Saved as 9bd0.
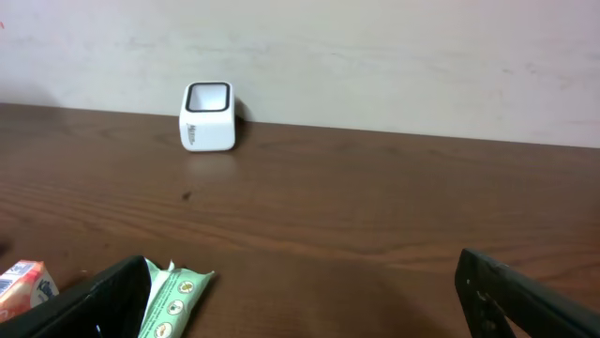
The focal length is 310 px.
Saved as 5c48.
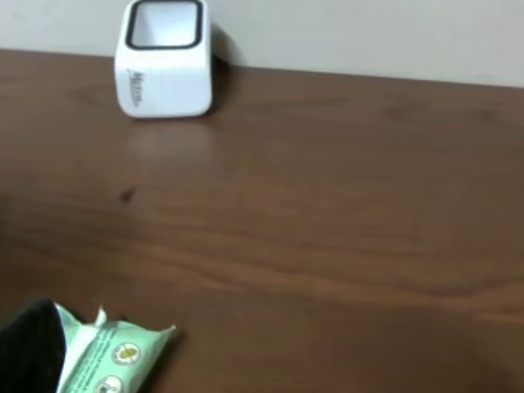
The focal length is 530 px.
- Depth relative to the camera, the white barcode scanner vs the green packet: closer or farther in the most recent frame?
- Farther
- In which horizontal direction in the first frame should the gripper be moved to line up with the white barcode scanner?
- Left
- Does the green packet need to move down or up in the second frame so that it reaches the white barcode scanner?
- Up
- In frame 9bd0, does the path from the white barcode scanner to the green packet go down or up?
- Down
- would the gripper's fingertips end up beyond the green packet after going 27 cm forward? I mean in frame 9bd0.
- Yes
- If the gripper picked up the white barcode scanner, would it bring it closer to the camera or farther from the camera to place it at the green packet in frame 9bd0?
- Closer
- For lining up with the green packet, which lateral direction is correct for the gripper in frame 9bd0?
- Left
